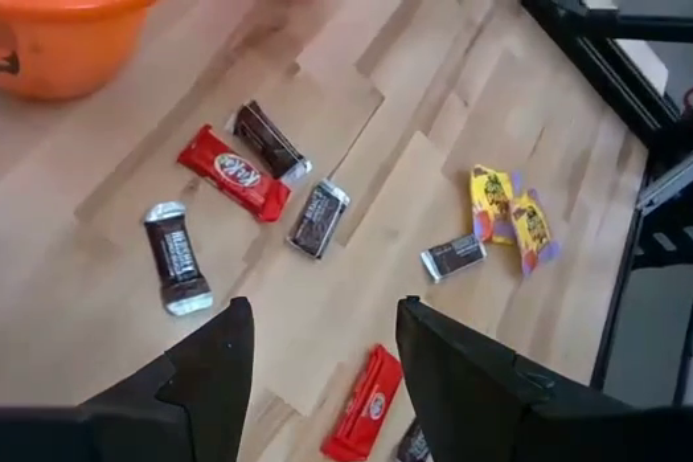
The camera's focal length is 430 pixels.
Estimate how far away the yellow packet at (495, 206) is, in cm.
44.8
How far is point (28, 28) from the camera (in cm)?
18.0
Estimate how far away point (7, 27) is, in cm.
17.7
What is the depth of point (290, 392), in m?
0.317
